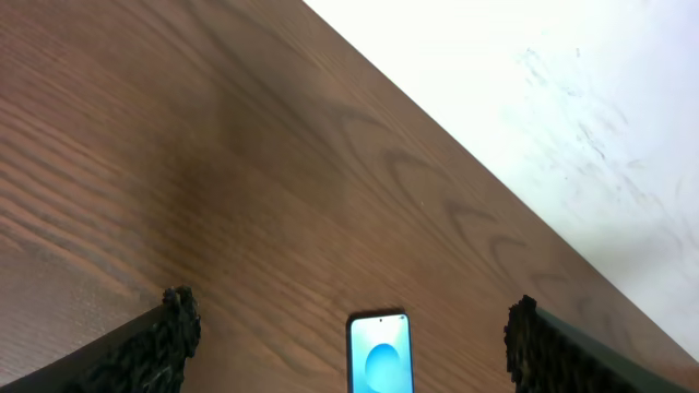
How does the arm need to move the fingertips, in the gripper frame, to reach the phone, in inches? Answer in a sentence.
The hand-frame displacement from the fingertips to the phone is 1.1 inches right, 8.9 inches down and 6.9 inches forward.
